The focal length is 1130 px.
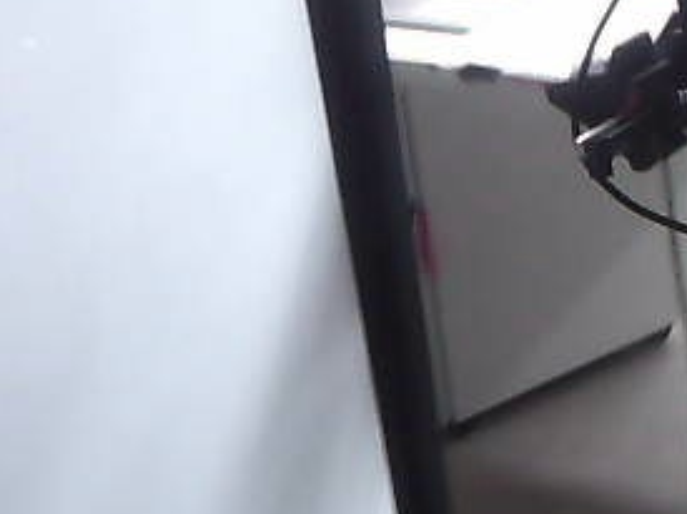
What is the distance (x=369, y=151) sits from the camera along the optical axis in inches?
21.16

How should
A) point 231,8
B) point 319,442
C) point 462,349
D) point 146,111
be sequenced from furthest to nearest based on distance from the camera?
point 462,349
point 319,442
point 231,8
point 146,111

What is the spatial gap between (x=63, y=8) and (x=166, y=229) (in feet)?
0.29

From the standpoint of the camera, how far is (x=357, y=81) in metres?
0.52

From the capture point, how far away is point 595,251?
1.80 meters

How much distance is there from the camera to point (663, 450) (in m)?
1.69

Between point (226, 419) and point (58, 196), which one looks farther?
point (226, 419)

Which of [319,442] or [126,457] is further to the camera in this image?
[319,442]

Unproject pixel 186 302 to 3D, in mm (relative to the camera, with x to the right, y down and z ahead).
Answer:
(-61, 18, 458)

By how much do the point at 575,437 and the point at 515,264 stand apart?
295mm

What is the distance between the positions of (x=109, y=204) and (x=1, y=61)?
64 mm

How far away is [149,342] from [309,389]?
114 millimetres

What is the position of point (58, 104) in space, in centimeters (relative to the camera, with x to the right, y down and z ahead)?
(-9.1, -4.9, 39.6)

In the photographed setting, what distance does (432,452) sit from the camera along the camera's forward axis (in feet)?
2.04

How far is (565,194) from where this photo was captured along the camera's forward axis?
5.644ft

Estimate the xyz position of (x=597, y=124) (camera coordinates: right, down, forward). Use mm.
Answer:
(116, -61, 519)

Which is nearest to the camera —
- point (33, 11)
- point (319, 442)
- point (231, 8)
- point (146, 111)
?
point (33, 11)

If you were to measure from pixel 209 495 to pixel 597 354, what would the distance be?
1.49 metres

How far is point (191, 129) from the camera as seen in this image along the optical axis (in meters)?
0.45

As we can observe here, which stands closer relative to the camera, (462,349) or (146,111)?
(146,111)

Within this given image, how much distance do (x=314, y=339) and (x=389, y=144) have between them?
98 millimetres

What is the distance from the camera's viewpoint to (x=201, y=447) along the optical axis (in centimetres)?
47.5

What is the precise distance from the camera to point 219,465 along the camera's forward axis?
48.6cm
